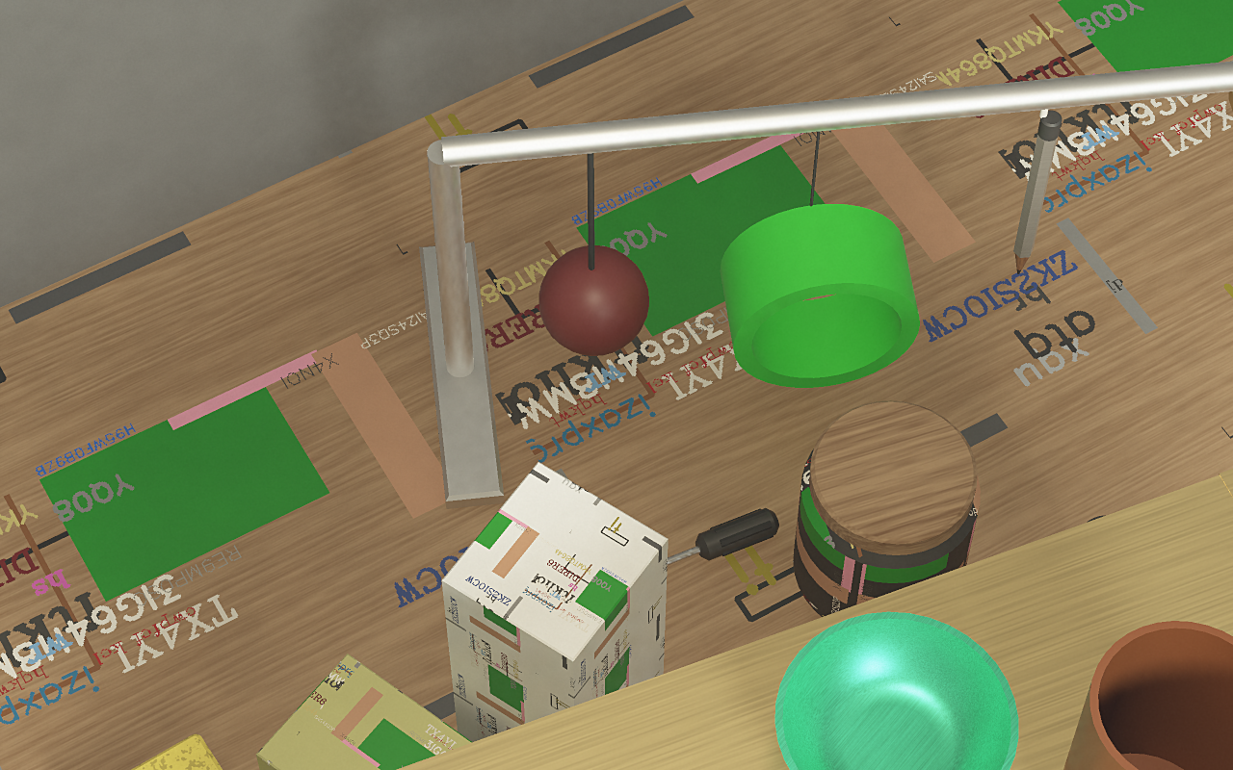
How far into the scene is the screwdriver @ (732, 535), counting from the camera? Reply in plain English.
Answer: The distance from the camera to the screwdriver @ (732, 535) comes out to 1.4 m.
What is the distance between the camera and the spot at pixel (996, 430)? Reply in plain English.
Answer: The depth at the spot at pixel (996, 430) is 1.5 m.
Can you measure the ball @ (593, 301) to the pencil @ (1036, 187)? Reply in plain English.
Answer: From the ball @ (593, 301) to the pencil @ (1036, 187) it is 0.2 m.
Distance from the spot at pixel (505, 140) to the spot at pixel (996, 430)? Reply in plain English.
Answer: A straight line from the spot at pixel (996, 430) to the spot at pixel (505, 140) would be 0.3 m long.
